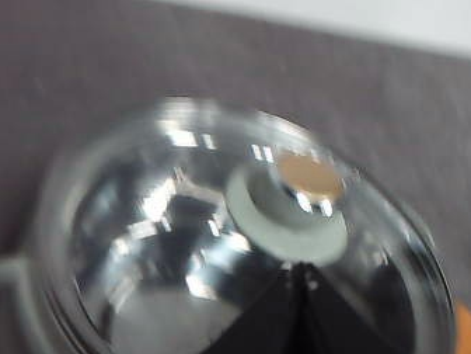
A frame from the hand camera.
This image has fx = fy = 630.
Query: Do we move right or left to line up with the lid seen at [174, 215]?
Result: left
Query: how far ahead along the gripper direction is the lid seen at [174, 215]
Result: roughly 0.261 metres
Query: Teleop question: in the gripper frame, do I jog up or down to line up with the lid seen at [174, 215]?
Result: down
